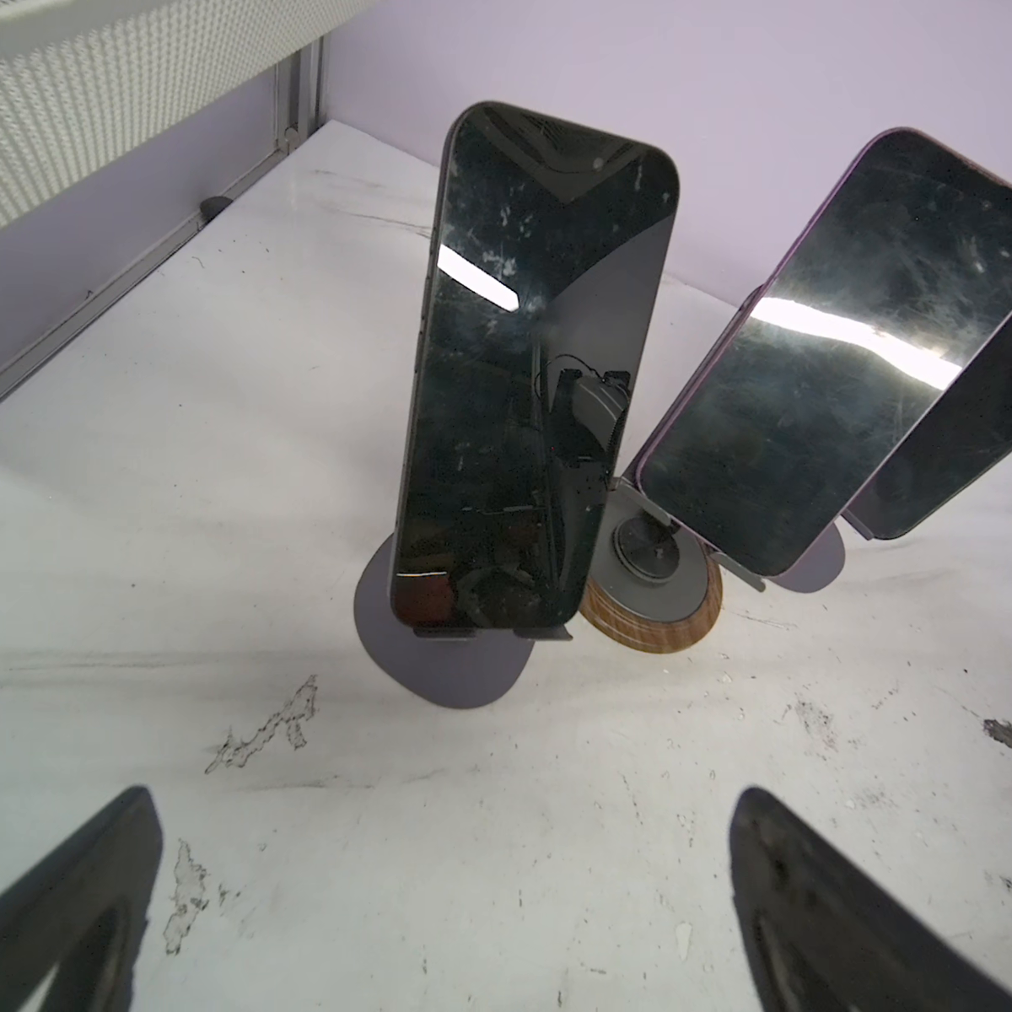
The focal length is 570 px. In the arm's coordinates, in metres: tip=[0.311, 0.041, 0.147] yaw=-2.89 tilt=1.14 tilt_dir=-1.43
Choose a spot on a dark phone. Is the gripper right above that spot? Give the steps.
Dark phone: pixel (522, 368)
Where the gripper would land: (352, 901)
Gap right in the image ≈ 0.025 m
Gap up in the image ≈ 0.116 m
Image right, in the arm's axes = (cos(yaw), sin(yaw)) = (cos(-2.89), sin(-2.89)) = (-0.969, -0.249)
Image up, in the arm's axes = (-sin(yaw), cos(yaw)) = (0.249, -0.969)
Move = gap right * image right + gap up * image up = 0.025 * (-0.969, -0.249) + 0.116 * (0.249, -0.969) = (0.005, -0.119) m
Goal = tip + move = (0.311, 0.041) + (0.005, -0.119) = (0.316, -0.078) m
Distance to move = sqrt(0.005^2 + (-0.119)^2) = 0.119 m
Lined up (within 0.02 m)? 0.119 >= 0.02, so no
